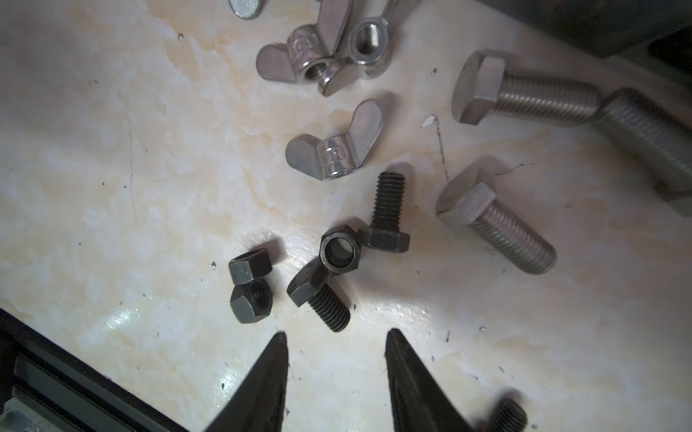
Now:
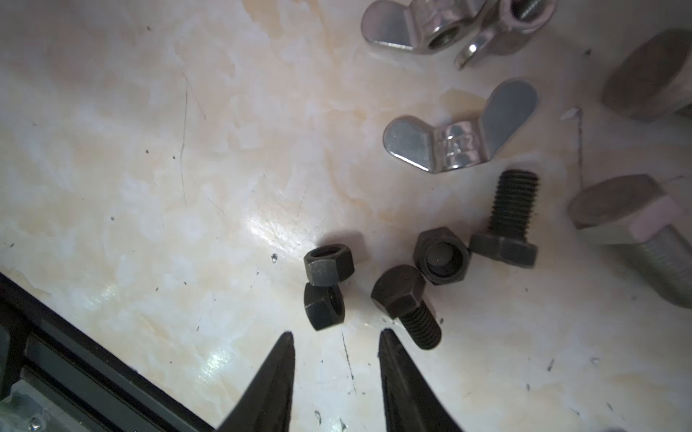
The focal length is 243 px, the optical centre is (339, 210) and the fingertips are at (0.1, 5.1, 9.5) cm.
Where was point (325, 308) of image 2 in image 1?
[246, 303]
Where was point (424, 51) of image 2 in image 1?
[306, 82]
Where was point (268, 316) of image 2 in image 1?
[214, 317]
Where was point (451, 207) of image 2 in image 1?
[349, 207]
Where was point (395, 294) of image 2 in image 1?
[299, 285]
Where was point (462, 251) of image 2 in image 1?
[352, 244]
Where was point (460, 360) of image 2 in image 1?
[374, 340]
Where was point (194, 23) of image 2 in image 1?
[131, 74]
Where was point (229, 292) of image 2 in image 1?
[180, 299]
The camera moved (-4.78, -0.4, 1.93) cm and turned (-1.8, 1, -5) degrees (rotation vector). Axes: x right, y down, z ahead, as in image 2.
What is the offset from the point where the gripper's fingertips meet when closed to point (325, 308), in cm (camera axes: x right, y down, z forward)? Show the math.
Same point in image 1: (246, 303)
Lens distortion: small
With the camera's turn undone = (246, 303) rotated by (1.8, -1, 5) degrees = (235, 286)
Parallax in x = 235 − 325 = -90 px
Pixels from centre = 235 − 339 = -104 px
Depth = (focal length × move right − pixels from centre × move ahead) ÷ parallax = (243 × (-4.78) − (-104) × 1.93) ÷ (-90) = (-1161.54 − (-200.72)) ÷ (-90) = -960.82 ÷ (-90) = 10.7 cm
Right of the camera ≈ -0.6 cm
Down from the camera ≈ 4.0 cm
Offset = (right, down, depth) − fingertips = (-0.6, 4.0, 10.7) − (0.1, 5.1, 9.5) = (-0.7, -1.1, 1.2) cm
Between the fingers? no
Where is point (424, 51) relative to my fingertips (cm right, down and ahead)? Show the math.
Same point in image 1: (306, 82)
Lens distortion: small
With the camera's turn undone = (306, 82) rotated by (1.8, -1, 5) degrees = (313, 69)
Parallax in x = 313 − 424 = -111 px
Pixels from centre = 313 − 339 = -26 px
Depth = (focal length × move right − pixels from centre × move ahead) ÷ parallax = (243 × (-4.78) − (-26) × 1.93) ÷ (-111) = (-1161.54 − (-50.18)) ÷ (-111) = -1111.36 ÷ (-111) = 10.0 cm
Right of the camera ≈ 3.5 cm
Down from the camera ≈ -6.1 cm
Offset = (right, down, depth) − fingertips = (3.5, -6.1, 10.0) − (0.1, 5.1, 9.5) = (3.4, -11.2, 0.5) cm
Between the fingers? no
